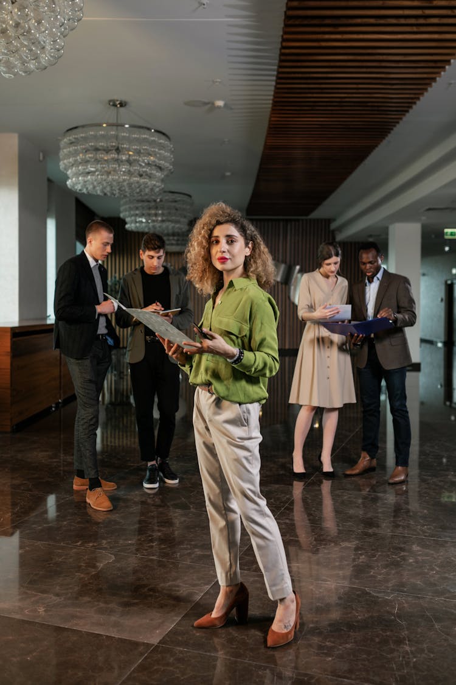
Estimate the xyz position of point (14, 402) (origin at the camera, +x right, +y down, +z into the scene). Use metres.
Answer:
(-2.25, 0.63, 6.91)

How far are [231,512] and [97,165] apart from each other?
5.46m

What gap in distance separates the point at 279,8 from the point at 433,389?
743 centimetres

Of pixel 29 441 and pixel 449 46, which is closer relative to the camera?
pixel 449 46

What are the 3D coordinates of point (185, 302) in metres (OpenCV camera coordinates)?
(-0.32, -0.30, 4.98)

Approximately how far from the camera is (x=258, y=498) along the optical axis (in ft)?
8.08

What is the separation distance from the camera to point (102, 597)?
2959 millimetres

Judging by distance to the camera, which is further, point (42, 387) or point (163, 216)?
point (163, 216)

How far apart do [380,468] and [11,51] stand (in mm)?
4020

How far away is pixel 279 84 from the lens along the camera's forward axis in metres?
5.86

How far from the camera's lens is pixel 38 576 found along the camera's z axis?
317 cm

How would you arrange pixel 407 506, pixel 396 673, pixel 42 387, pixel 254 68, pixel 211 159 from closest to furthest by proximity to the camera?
pixel 396 673, pixel 407 506, pixel 254 68, pixel 42 387, pixel 211 159

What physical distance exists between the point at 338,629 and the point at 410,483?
8.08 ft

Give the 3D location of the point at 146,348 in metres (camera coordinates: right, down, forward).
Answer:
(-0.58, 0.04, 4.68)

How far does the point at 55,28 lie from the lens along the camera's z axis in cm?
386

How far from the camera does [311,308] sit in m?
5.03

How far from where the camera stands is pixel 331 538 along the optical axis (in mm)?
3742

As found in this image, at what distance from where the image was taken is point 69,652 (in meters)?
2.46

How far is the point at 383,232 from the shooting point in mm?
16578

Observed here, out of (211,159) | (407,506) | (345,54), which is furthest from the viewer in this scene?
(211,159)

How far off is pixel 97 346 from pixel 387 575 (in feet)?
7.78

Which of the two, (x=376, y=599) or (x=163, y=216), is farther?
(x=163, y=216)

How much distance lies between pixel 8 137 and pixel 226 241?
7.58m
